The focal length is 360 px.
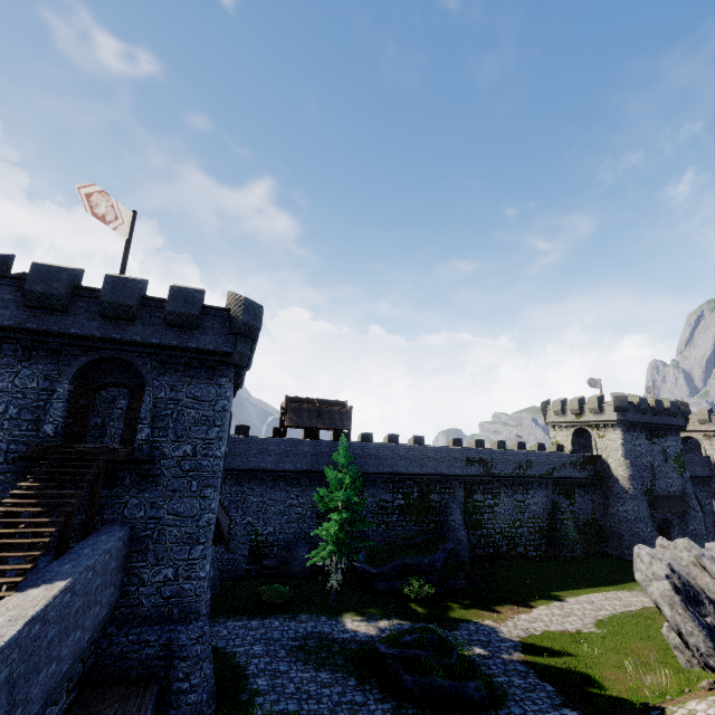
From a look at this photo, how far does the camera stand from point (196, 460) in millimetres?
15875

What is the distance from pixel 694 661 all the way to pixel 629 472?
86.8 ft

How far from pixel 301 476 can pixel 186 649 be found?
657 inches

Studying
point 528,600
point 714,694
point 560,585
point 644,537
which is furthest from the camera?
point 644,537

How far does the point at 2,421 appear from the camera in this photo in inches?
550

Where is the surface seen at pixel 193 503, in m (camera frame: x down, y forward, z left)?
(6.34, 15.54, 7.11)

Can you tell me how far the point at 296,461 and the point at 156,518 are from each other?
15853 mm

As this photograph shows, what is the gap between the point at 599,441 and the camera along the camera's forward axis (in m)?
42.0

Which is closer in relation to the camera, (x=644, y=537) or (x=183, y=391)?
(x=183, y=391)

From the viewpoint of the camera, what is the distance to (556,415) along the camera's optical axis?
47.3 m

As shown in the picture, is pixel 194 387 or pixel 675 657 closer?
pixel 194 387

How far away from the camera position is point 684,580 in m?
16.4

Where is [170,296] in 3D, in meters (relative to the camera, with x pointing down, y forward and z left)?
(-2.71, 15.91, 8.33)

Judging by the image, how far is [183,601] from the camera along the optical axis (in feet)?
48.4

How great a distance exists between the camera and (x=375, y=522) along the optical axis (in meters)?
32.1

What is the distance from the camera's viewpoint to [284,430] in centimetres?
3138

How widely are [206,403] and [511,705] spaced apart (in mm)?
17760

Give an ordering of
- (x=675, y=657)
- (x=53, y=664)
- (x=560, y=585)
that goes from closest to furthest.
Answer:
(x=53, y=664)
(x=675, y=657)
(x=560, y=585)

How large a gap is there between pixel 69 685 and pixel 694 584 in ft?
81.4

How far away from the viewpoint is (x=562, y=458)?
39531 mm

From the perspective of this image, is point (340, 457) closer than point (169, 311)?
No

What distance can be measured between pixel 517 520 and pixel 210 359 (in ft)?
115

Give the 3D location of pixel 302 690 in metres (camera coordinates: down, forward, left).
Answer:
(14.08, 15.09, 2.33)
